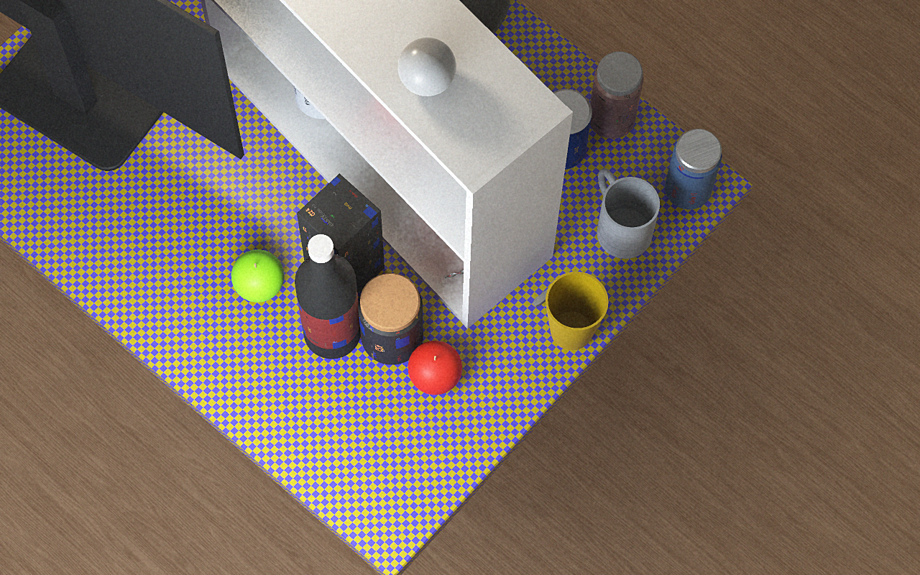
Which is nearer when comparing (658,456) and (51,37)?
(51,37)

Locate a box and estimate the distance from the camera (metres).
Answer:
(346, 227), 2.619 metres

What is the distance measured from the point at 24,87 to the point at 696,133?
92.2 cm

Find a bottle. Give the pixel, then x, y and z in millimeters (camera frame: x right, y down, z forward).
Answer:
[328, 300], at (-162, 16, 2581)

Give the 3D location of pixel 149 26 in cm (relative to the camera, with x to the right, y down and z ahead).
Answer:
(-37.3, -31.3, 252.2)

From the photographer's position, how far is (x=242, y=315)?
9.141 feet

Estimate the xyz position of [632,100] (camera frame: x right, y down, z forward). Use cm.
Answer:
(22.7, -24.6, 278.1)

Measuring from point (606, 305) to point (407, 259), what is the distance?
29.3 cm

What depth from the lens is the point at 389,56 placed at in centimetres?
242.8

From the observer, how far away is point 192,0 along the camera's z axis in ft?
9.692

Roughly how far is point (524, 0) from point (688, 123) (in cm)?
37.8

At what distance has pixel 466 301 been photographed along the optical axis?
269.6 cm

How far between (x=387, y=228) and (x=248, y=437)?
1.112 ft

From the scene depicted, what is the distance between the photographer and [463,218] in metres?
2.592

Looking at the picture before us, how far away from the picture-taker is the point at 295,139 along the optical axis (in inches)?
112.88

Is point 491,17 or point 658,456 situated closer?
point 491,17

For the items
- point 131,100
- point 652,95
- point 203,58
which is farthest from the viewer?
point 652,95

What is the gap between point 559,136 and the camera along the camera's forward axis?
2.437m

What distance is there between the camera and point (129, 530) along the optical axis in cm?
344.6
